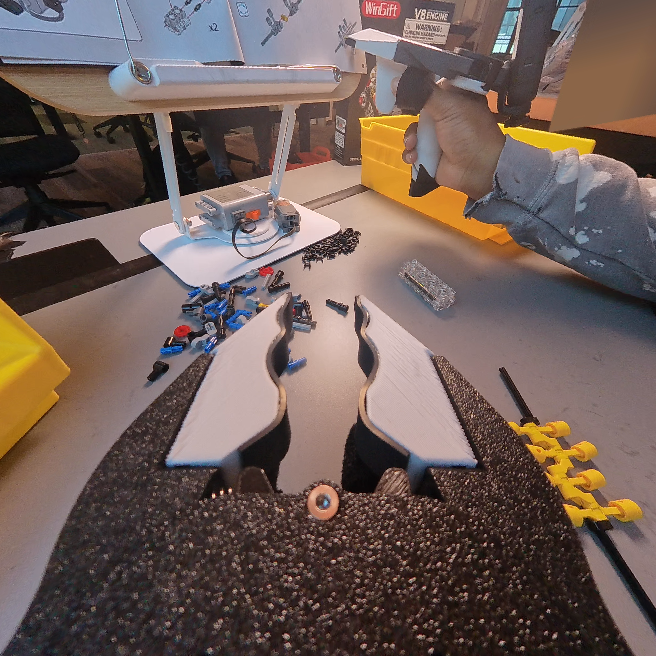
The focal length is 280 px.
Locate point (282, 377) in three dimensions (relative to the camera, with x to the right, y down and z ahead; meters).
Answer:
(-0.035, 0.038, 0.213)

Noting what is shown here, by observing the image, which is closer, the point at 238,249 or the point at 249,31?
the point at 249,31

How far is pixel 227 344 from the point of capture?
0.100 metres

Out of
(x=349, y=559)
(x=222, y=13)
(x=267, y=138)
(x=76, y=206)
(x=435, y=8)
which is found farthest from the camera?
(x=267, y=138)

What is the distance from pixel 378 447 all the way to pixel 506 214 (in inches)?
13.20

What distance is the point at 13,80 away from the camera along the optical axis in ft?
0.522

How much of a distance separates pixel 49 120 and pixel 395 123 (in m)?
4.291

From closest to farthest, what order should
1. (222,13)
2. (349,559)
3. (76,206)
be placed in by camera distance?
(349,559) → (222,13) → (76,206)

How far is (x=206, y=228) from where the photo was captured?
14.11 inches

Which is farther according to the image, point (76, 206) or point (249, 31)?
point (76, 206)

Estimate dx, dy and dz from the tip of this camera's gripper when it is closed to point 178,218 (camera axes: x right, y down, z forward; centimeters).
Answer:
(-17.2, -11.2, 16.4)

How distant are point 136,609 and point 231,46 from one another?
1.033ft

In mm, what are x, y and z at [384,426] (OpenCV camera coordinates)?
(14, 25, 71)

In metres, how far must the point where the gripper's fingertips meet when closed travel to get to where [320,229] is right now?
0.260

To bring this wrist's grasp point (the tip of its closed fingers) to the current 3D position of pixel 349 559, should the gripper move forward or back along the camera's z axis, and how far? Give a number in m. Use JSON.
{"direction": "back", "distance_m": 0.108}

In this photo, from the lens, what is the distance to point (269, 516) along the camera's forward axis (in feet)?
0.164

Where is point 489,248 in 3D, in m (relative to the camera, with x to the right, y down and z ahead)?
(0.220, -0.108, 0.375)

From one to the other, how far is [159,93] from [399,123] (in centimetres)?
45.3

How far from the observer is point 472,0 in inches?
126.69

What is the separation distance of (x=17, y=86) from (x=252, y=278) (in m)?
0.192

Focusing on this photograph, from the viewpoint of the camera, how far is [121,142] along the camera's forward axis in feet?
10.378

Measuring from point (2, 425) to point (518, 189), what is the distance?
43.3 centimetres

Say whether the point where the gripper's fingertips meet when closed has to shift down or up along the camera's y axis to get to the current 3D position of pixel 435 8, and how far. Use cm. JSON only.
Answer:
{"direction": "up", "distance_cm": 54.3}

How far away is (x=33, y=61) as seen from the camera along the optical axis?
0.517 feet

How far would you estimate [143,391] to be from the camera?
19.8 centimetres

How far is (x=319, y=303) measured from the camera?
27.6 centimetres

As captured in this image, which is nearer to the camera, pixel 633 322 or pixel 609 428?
pixel 609 428
